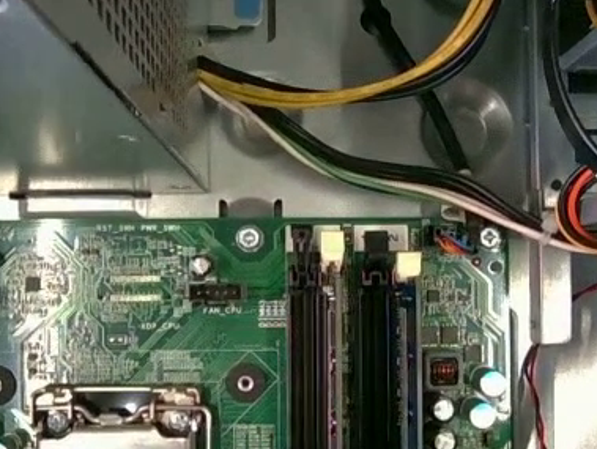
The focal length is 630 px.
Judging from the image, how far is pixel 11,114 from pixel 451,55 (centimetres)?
9.6 centimetres
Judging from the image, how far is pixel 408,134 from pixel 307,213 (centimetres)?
4.1 centimetres
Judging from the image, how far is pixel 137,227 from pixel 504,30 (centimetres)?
13.3 centimetres
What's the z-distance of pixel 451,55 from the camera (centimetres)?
14.7 centimetres
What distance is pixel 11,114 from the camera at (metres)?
0.104 metres
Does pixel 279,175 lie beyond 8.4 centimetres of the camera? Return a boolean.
true
